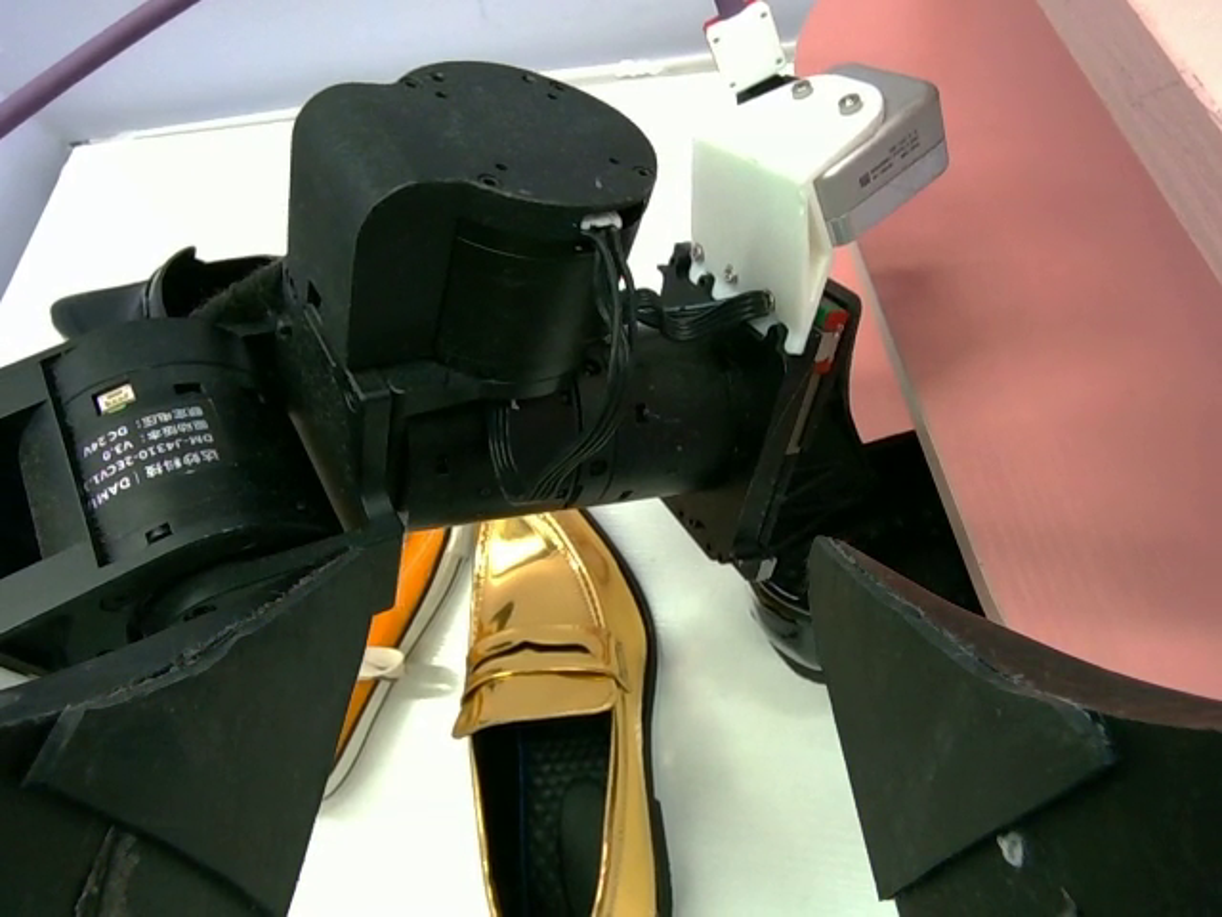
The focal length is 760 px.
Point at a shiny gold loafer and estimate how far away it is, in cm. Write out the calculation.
Position in the image: (562, 660)
Endpoints: (456, 722), (651, 711)
Apparent size = √((651 − 456)² + (722 − 711)²) = 195 px
True size ≈ 10.5 cm
Distance from the camera = focal length × true size / apparent size = 760 × 10.5 / 195 = 40.9 cm
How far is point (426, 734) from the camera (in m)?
0.46
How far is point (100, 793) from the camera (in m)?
0.07
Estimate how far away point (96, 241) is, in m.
0.71
